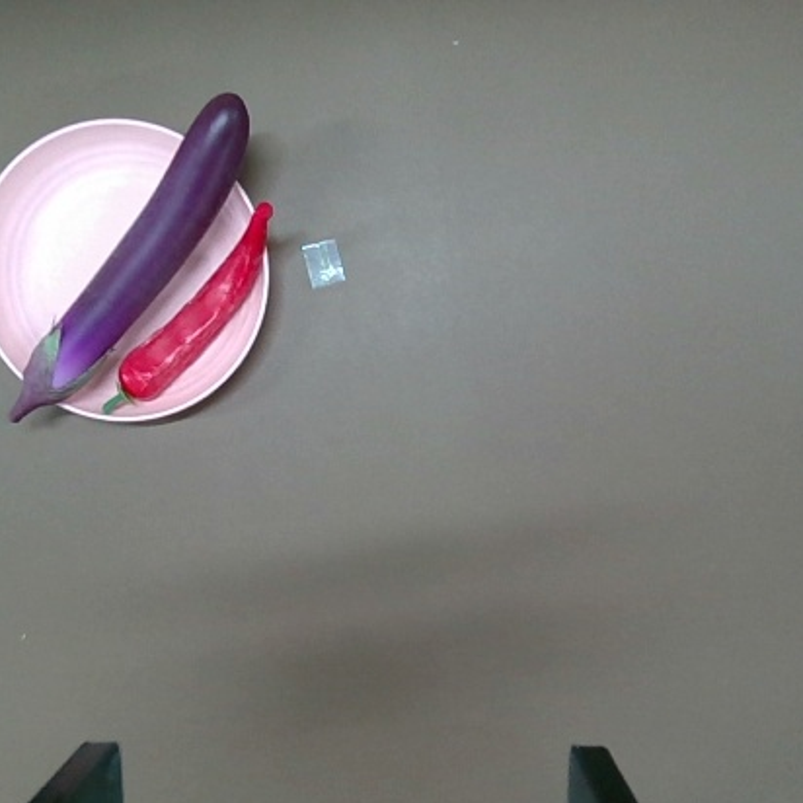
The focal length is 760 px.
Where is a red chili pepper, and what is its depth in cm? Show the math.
Pixel: (158, 361)
Endpoints: (121, 404), (266, 238)
Apparent size = √((266 − 121)² + (404 − 238)²) = 220 px
True size ≈ 14.8 cm
Distance = focal length × true size ÷ apparent size = 760 × 14.8 ÷ 220 = 51.1 cm
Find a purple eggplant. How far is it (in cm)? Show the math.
Pixel: (180, 213)
Endpoints: (38, 409), (246, 110)
Apparent size = √((246 − 38)² + (409 − 110)²) = 364 px
True size ≈ 23.3 cm
Distance = focal length × true size ÷ apparent size = 760 × 23.3 ÷ 364 = 48.6 cm
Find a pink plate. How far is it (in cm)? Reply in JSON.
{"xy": [59, 209], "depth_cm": 51.2}
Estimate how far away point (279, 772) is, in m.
0.566
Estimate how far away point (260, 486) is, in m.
0.543
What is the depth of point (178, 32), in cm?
50.9
